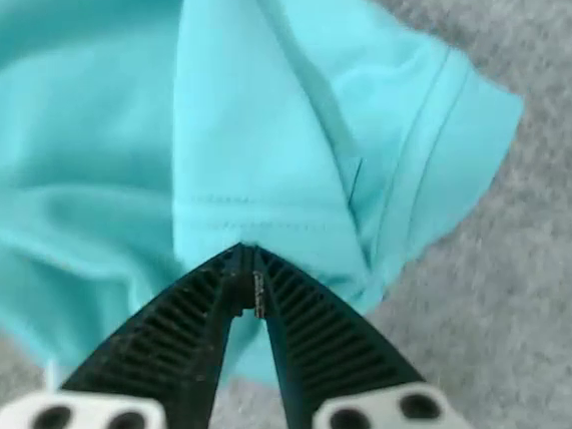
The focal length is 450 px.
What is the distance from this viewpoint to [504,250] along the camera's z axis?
0.172 metres

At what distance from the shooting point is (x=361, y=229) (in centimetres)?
15.5

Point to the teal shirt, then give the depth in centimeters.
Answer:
(265, 134), 13.9 centimeters

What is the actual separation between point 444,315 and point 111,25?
15.8cm

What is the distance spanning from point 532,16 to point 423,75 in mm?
40

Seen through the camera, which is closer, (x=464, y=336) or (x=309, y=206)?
(x=309, y=206)

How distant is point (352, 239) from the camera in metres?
0.149

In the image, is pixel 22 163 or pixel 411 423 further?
pixel 22 163

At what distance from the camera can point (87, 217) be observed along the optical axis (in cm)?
15.0

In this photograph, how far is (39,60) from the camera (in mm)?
137

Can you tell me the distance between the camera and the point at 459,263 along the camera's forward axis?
17.4 centimetres

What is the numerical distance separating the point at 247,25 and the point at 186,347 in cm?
9.1

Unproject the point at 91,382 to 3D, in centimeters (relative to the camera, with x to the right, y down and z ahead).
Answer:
(-3.5, 3.0, 8.3)

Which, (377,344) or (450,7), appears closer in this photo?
(377,344)

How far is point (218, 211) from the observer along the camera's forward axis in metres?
0.146

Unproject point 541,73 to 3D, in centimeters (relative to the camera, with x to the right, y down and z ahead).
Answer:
(8.2, -4.5, 14.7)

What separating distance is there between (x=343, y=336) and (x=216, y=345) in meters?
0.028

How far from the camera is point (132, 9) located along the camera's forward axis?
0.443ft
